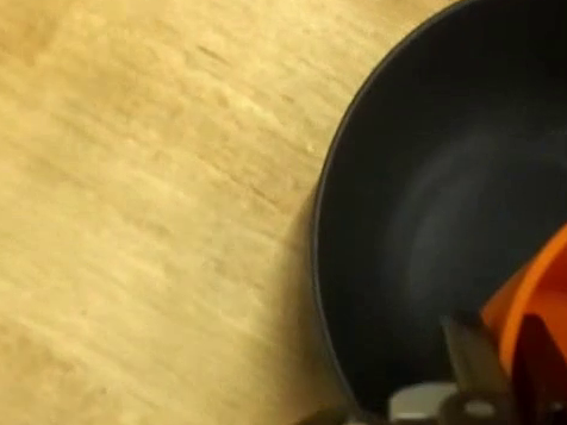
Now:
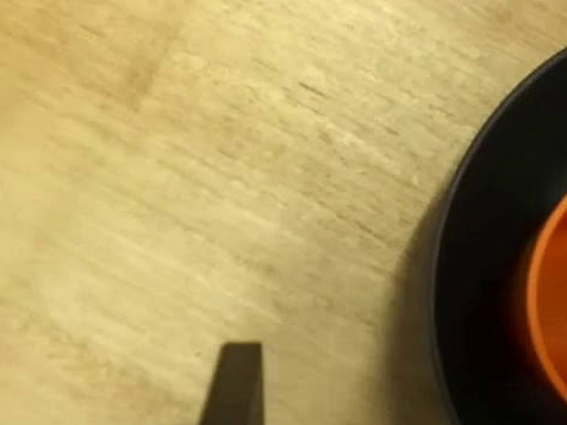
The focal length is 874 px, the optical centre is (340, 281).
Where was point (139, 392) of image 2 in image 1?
[18, 350]
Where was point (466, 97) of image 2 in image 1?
[361, 70]
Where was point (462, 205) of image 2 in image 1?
[351, 150]
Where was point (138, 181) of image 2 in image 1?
[30, 135]
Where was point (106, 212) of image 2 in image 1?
out of view
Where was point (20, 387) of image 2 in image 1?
out of view
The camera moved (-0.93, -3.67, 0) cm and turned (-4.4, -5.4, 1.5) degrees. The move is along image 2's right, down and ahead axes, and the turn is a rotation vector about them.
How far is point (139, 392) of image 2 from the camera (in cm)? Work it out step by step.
Same point in image 1: (18, 350)
Lens distortion: small
Corrected for the turn = (18, 350) rotated by (4.4, 5.4, -1.5) degrees = (111, 289)
Disparity in y = 289 - 392 = -103 px
Pixels from centre = 289 - 281 = 8 px
Depth = (focal length * move down - pixels from centre * move ahead) / disparity = (874 * (-3.67) - 8 * 0) / (-103) = (-3207.58 - 0) / (-103) = -3207.58 / (-103) = 31.1 cm
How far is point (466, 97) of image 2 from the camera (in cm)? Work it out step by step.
Same point in image 1: (361, 70)
Lens distortion: small
Corrected for the turn = (361, 70) rotated by (4.4, 5.4, -1.5) degrees = (439, -6)
Disparity in y = -6 - 97 = -103 px
Pixels from centre = -6 - 281 = -287 px
Depth = (focal length * move down - pixels from centre * move ahead) / disparity = (874 * (-3.67) - (-287) * 0) / (-103) = (-3207.58 - 0) / (-103) = -3207.58 / (-103) = 31.1 cm
